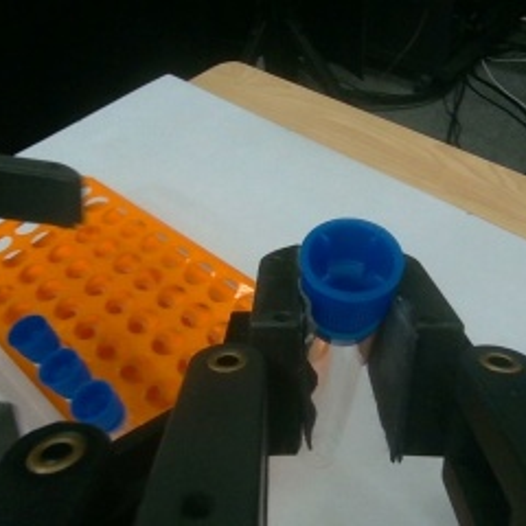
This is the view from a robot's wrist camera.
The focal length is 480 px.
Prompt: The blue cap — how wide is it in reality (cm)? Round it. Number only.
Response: 2

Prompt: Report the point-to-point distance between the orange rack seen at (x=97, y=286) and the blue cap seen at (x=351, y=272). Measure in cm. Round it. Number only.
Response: 25

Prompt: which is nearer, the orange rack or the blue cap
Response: blue cap

